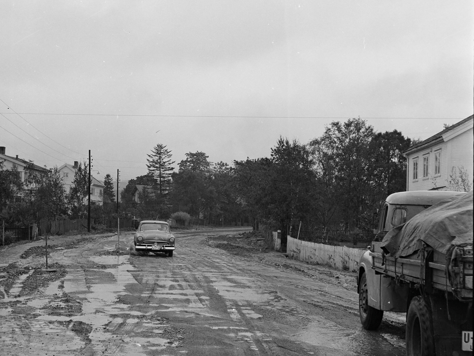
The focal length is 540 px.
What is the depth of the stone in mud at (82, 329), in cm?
889.8
